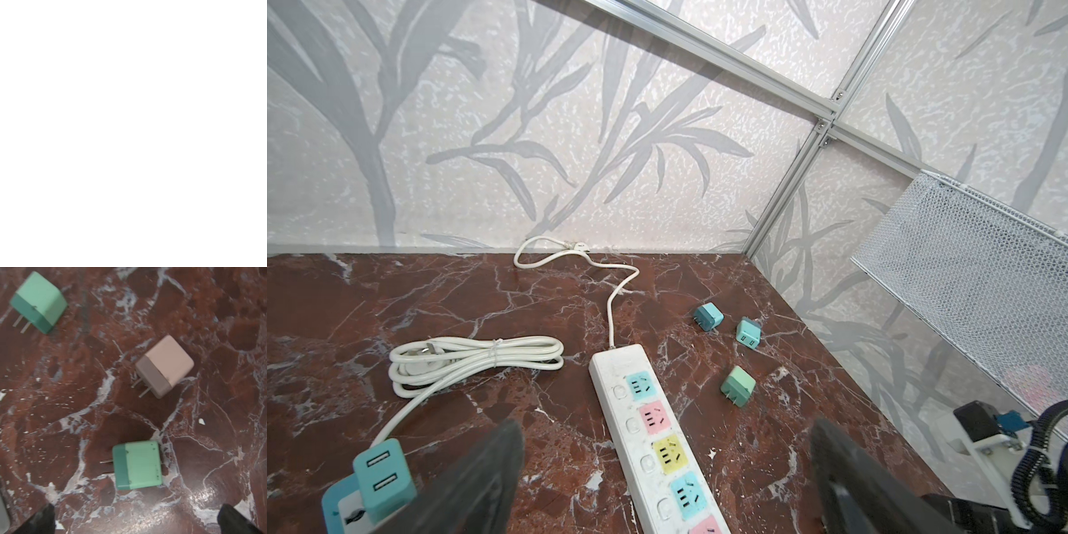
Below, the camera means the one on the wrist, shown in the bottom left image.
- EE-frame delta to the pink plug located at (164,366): 32 mm to the right / 54 mm up / 106 mm forward.
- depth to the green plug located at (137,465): 163 mm.
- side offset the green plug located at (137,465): 5 mm to the right.
